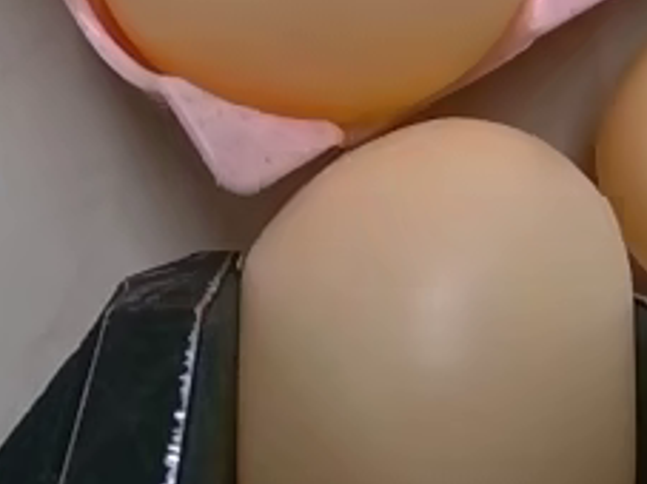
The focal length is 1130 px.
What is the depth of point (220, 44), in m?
0.09
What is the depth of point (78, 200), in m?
0.12
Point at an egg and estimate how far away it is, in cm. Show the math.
Location: (437, 368)
Endpoints: (240, 405), (631, 405)
Apparent span = 631 - 240 = 391 px
True span ≈ 3.0 cm
Distance = focal length × true span / apparent span = 1130 × 3.0 / 391 = 8.7 cm
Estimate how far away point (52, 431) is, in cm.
7.3
